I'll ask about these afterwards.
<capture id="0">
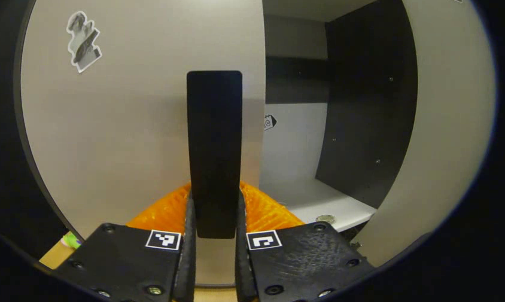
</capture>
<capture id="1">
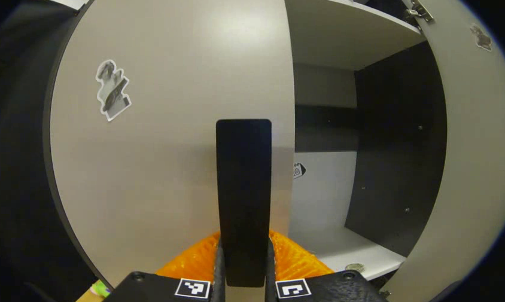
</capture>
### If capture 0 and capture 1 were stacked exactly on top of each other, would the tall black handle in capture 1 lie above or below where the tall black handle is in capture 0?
below

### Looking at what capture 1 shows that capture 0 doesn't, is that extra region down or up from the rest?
up

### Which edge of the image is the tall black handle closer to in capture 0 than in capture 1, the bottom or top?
top

